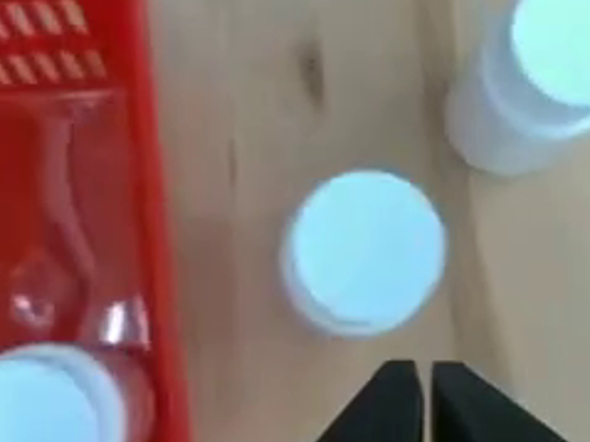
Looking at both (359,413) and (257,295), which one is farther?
(257,295)

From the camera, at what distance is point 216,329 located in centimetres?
25.1

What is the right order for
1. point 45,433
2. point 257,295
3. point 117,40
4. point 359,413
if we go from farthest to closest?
point 257,295 > point 117,40 > point 45,433 > point 359,413

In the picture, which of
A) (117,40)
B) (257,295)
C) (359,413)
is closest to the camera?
(359,413)

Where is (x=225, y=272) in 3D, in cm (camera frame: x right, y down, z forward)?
(-2.1, 1.6, 25.4)

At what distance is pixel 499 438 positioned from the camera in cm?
7.8

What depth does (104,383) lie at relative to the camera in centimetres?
18.8

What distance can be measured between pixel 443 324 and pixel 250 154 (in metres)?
0.082

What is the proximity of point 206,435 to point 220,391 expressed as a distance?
0.56 inches

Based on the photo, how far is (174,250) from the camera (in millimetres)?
255

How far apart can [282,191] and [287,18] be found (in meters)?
0.057

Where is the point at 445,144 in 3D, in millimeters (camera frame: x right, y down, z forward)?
(50, -25, 263)

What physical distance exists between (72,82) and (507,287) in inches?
5.92

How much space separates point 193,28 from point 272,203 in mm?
62

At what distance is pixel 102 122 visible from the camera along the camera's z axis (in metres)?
0.259

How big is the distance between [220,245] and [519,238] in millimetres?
96

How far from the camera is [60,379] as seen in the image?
17.8 cm

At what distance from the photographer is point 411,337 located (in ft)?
0.828

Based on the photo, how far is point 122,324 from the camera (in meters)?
0.250

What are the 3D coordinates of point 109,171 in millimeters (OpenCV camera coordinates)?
(-57, -15, 257)

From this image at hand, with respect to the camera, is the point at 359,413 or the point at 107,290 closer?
the point at 359,413

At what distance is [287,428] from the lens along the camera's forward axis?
9.72 inches

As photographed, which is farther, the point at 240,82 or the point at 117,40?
the point at 240,82
